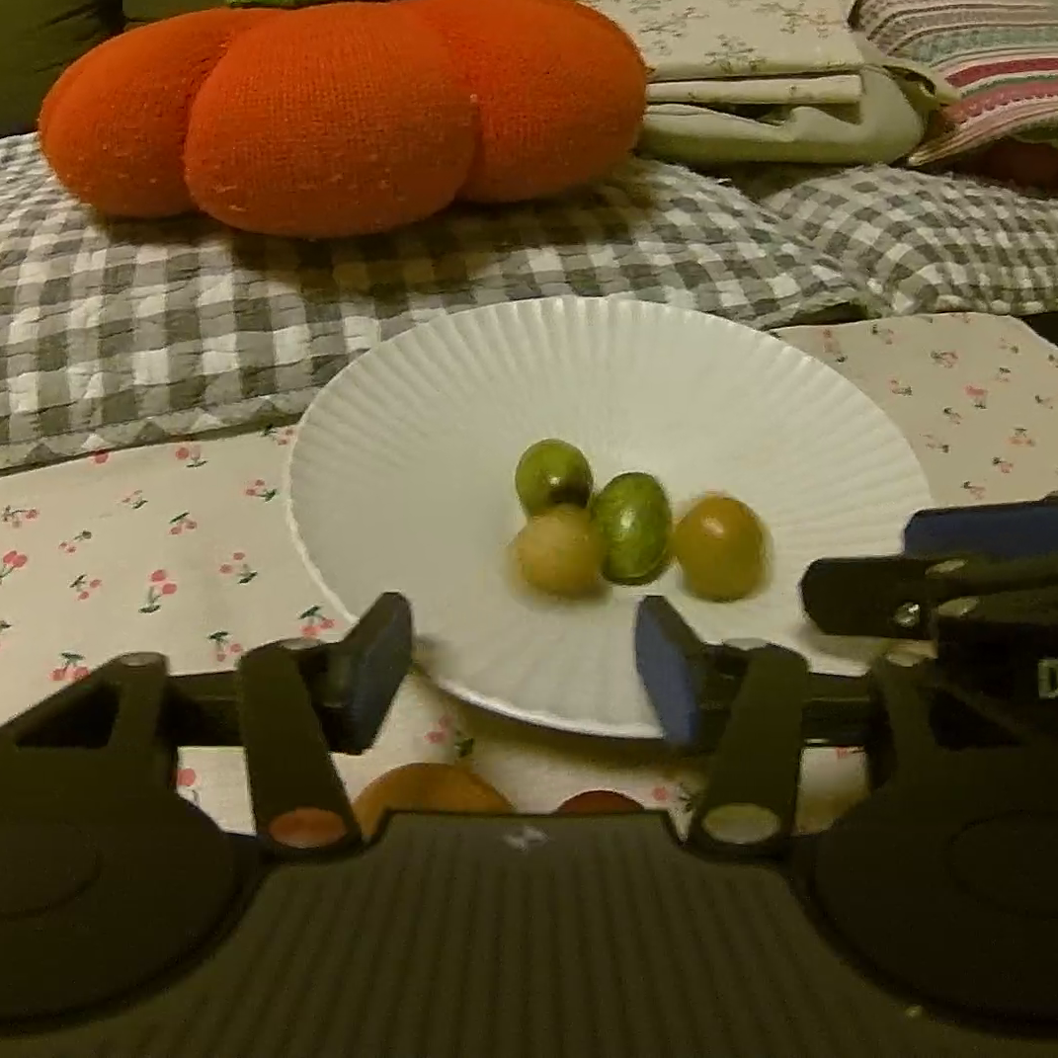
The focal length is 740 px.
is the yellowish-brown round fruit located at (717,542) over 0.6 inches wide
Reply YES or NO. YES
Estimate depth: the yellowish-brown round fruit located at (717,542). Roughly is fine. 8 inches
